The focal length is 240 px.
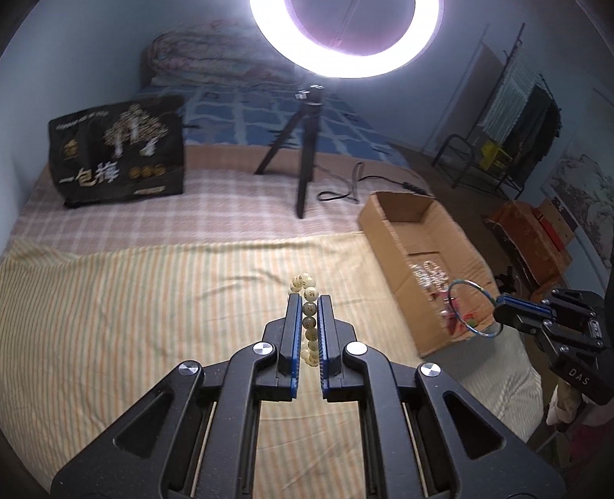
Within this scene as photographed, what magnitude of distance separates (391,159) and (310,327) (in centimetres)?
71.5

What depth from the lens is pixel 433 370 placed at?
0.206 feet

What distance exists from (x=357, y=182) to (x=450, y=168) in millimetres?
1949

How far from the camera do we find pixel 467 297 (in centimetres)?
34.7

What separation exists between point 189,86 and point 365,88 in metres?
1.23

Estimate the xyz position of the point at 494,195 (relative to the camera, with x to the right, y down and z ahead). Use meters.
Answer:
(2.062, -0.575, 2.000)

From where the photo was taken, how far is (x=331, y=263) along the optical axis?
323mm

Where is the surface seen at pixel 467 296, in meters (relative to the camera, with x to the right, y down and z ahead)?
(0.281, 0.085, 0.348)

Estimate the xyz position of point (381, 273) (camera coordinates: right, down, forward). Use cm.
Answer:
(10.9, 3.6, 33.9)

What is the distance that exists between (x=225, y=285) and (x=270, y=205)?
0.16 m

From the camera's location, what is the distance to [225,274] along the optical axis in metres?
0.27

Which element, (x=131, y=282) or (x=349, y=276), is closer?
(x=131, y=282)

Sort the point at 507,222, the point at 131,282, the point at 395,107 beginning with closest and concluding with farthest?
the point at 131,282 → the point at 507,222 → the point at 395,107

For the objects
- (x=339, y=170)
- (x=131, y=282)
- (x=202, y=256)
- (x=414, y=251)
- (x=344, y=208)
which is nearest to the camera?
(x=131, y=282)

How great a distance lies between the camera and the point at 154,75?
63.3 centimetres

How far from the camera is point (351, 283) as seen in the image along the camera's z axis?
1.023 ft

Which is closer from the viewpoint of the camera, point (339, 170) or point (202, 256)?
point (202, 256)

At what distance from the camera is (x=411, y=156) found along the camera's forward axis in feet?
5.80

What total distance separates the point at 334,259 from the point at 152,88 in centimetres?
99.6

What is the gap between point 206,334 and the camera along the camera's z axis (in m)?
0.22

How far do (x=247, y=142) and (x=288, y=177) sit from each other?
0.565 feet

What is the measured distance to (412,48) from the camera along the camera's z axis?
22.9 centimetres

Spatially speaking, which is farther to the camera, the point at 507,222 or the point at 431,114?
the point at 431,114
